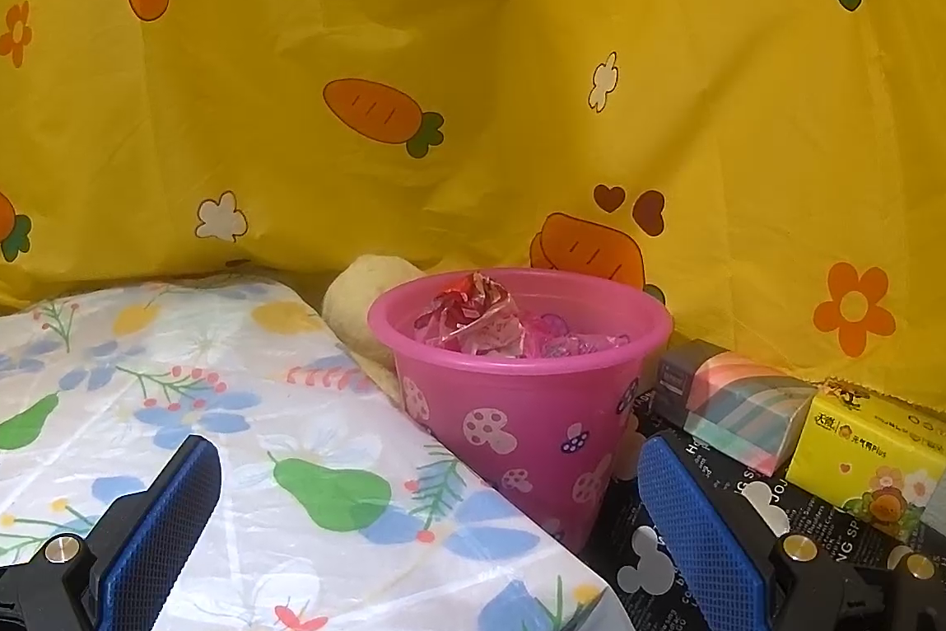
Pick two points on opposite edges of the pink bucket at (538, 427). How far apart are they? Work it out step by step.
True size ~ 20.6 cm
Edges: (370, 325), (625, 428)
Apparent size = sqrt((625 - 370)**2 + (428 - 325)**2) = 275 px
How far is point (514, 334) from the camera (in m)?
0.380
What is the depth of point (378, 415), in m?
0.382
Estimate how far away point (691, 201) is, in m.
0.470
